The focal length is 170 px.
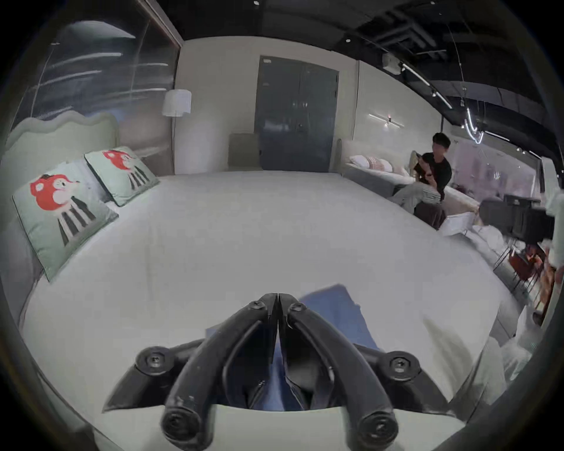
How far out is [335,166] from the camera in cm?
301.5

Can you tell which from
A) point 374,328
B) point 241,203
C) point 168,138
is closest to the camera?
point 374,328

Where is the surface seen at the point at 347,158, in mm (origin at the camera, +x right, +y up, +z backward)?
(1198, 1230, -2755)

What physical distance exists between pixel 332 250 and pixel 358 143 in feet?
10.32

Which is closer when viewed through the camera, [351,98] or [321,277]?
[321,277]

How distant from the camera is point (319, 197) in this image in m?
0.78

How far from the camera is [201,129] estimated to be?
2.15 meters

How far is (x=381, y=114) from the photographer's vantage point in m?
2.64

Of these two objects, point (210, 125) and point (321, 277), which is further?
point (210, 125)

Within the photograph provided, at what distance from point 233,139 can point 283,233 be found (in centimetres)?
179.0

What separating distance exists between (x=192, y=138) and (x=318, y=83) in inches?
92.12

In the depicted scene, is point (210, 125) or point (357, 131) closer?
point (210, 125)

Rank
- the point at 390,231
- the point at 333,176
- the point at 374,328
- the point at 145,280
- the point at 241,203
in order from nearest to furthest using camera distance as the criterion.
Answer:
the point at 374,328 → the point at 145,280 → the point at 390,231 → the point at 241,203 → the point at 333,176

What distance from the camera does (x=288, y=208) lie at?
2.059 feet

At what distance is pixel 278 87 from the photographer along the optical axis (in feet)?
7.02

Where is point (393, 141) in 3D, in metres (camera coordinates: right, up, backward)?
(2.569, 1.942, -3.007)

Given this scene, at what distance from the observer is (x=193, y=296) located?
253mm

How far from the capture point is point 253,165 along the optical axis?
1915mm

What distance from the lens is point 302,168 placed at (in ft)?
9.72

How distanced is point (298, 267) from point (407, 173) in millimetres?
3750

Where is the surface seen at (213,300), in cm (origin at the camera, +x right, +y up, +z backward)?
(-11.8, -13.0, -25.3)

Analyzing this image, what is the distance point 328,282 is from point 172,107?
2.29 m

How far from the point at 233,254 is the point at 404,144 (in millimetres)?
4654
